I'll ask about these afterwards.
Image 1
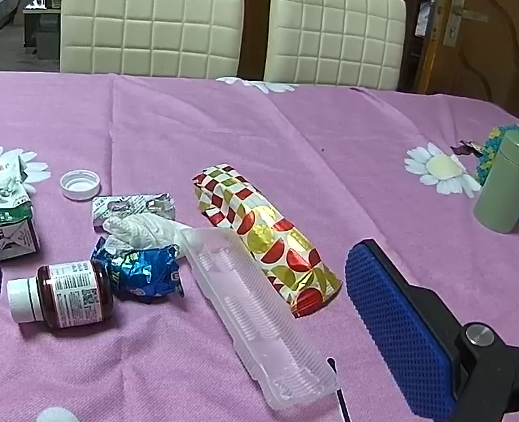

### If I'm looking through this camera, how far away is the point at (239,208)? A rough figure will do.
Along the camera's viewing axis, the point at (239,208) is 38 cm out.

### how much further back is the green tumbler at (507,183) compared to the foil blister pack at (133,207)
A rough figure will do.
In this image, the green tumbler at (507,183) is behind the foil blister pack at (133,207) by roughly 9 cm.

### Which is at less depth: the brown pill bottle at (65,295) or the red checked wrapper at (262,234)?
Of the two, the brown pill bottle at (65,295) and the red checked wrapper at (262,234), the one nearest the camera is the brown pill bottle.

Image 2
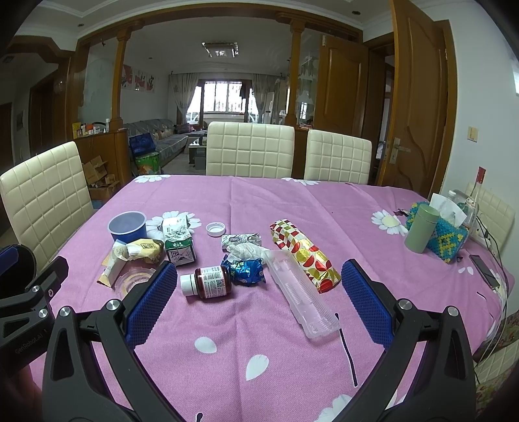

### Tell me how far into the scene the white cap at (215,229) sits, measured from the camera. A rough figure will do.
The distance from the camera to the white cap at (215,229) comes out to 42 cm.

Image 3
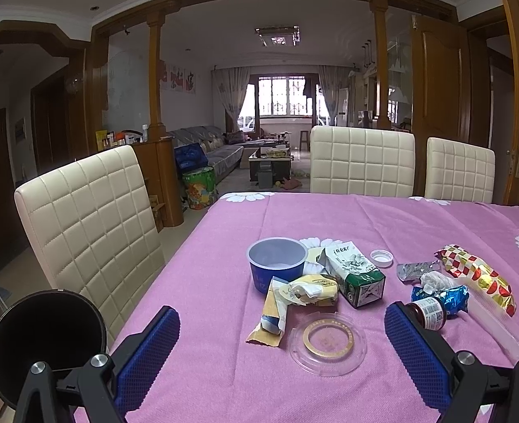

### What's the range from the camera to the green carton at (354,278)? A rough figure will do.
The camera sees the green carton at (354,278) at a depth of 30 cm.

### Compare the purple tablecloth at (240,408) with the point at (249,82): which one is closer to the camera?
Of the purple tablecloth at (240,408) and the point at (249,82), nearest the camera position is the purple tablecloth at (240,408).

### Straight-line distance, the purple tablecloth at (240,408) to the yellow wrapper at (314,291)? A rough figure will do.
The estimated distance from the yellow wrapper at (314,291) to the purple tablecloth at (240,408) is 16 cm.

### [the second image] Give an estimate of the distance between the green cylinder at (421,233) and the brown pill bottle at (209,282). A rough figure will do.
The vector from the green cylinder at (421,233) to the brown pill bottle at (209,282) has a length of 48 cm.

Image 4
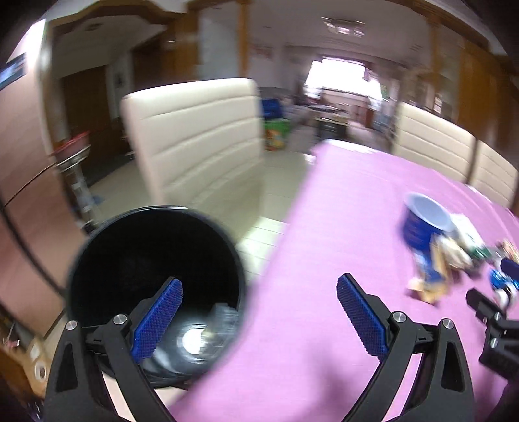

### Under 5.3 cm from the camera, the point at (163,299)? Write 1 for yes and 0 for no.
0

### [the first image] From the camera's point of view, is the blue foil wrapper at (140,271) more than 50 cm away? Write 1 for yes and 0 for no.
0

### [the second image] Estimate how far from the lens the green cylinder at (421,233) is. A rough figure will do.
The range from the camera to the green cylinder at (421,233) is 37 cm.

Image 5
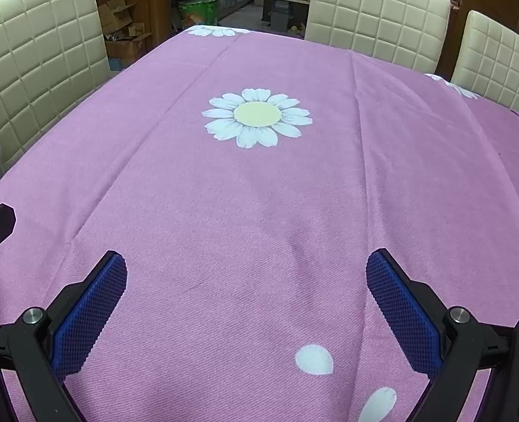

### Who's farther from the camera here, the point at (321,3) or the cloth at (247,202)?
As for the point at (321,3) and the cloth at (247,202), the farther away is the point at (321,3).

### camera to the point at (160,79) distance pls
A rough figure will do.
The point at (160,79) sits 41 cm from the camera.

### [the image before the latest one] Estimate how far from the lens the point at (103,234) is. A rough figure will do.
Looking through the camera, the point at (103,234) is about 21 cm away.

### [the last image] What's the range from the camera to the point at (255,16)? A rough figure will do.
The camera is separated from the point at (255,16) by 313 cm.

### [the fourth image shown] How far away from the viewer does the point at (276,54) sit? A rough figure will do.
Along the camera's viewing axis, the point at (276,54) is 380 cm out.

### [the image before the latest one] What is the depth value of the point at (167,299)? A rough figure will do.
As far as I can tell, the point at (167,299) is 9 cm from the camera.

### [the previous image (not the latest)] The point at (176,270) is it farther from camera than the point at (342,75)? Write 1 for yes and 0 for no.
0

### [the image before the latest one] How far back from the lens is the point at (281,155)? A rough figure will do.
The depth of the point at (281,155) is 259 cm.

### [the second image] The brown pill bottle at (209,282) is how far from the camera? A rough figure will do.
The range from the camera to the brown pill bottle at (209,282) is 25 cm.

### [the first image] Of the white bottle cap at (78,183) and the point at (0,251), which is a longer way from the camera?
For the white bottle cap at (78,183) versus the point at (0,251), the deeper object is the white bottle cap at (78,183).

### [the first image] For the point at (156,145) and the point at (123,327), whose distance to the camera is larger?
Of the pair the point at (156,145) and the point at (123,327), the one farther out is the point at (156,145).

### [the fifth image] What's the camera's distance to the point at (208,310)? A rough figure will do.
Relative to the camera, the point at (208,310) sits at a depth of 20 cm.

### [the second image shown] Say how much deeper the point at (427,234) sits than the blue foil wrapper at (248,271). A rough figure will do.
Measured from the camera, the point at (427,234) sits behind the blue foil wrapper at (248,271) by 8 cm.

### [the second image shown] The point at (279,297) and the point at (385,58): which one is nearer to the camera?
Comparing the point at (279,297) with the point at (385,58), the nearer to the camera is the point at (279,297).

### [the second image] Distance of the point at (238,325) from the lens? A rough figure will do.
From where the picture was taken, the point at (238,325) is about 23 cm away.

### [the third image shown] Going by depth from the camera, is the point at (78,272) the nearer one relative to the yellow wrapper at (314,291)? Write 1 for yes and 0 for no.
0

